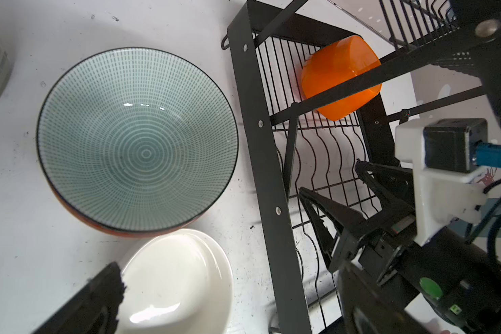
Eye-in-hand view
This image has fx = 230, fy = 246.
1. Does a rightward nudge carry the dish rack @ (459, 21) away from the centre or toward the centre of the image?
Away from the centre
2. If this picture were projected onto a translucent screen, which side would the orange bowl @ (348, 58) be on for someone watching from behind it: right or left?
Left
